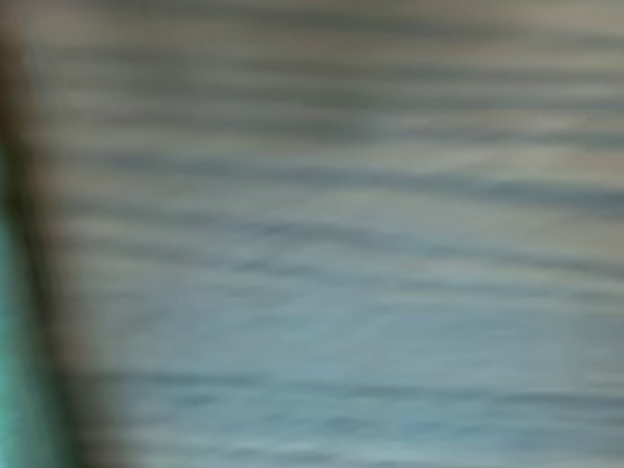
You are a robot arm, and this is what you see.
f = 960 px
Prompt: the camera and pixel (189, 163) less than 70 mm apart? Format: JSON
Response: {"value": false}

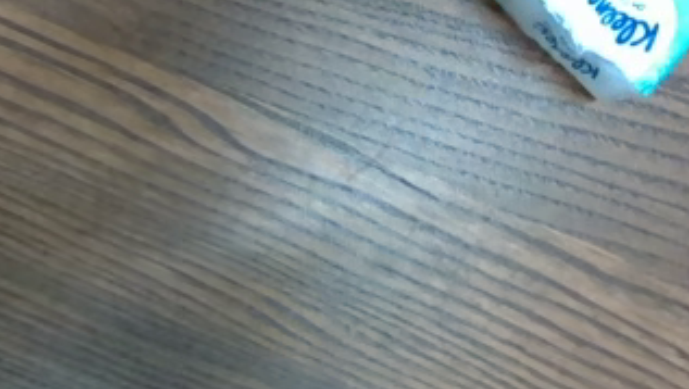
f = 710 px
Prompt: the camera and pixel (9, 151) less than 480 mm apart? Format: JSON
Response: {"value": true}

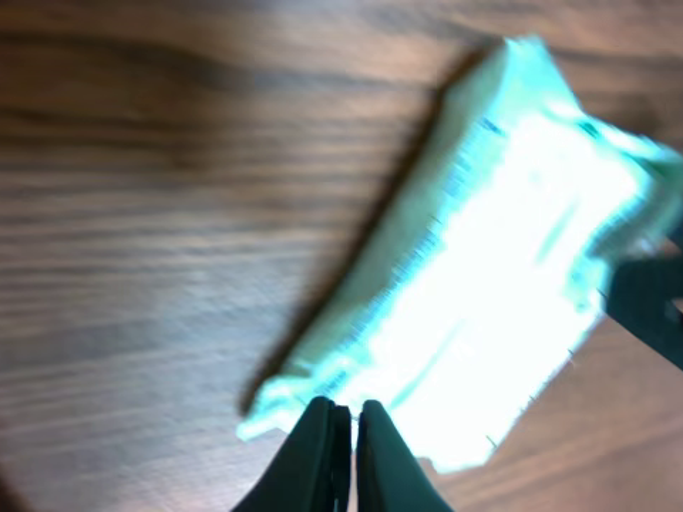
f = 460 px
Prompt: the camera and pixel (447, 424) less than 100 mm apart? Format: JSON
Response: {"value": false}

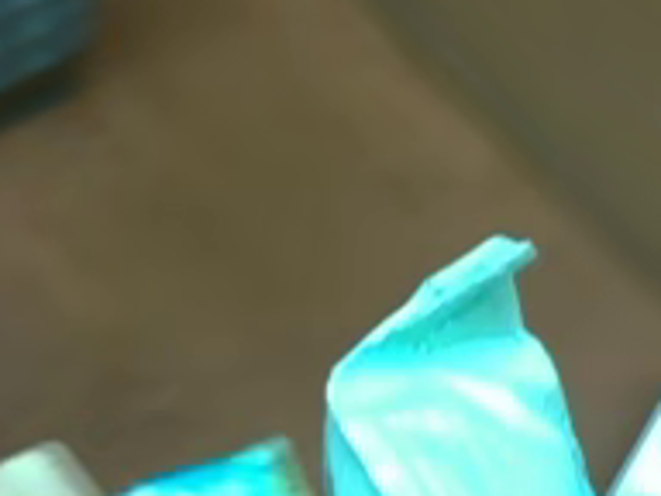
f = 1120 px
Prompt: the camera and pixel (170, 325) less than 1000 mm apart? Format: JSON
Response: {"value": true}

